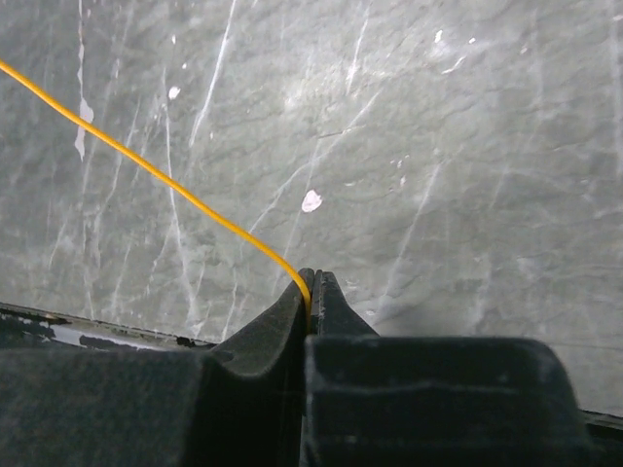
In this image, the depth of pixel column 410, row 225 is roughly 16.7 cm.
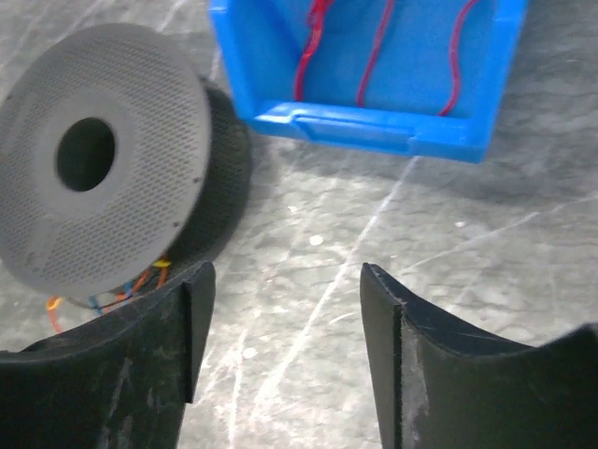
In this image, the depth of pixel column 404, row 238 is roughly 27.4 cm.
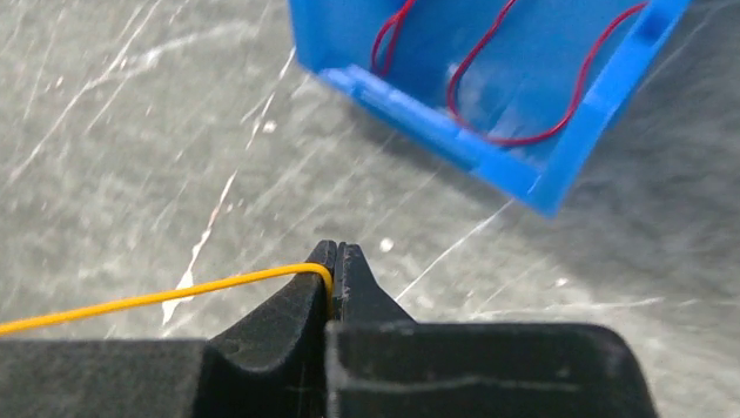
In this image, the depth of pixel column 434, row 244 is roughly 29.3 cm.
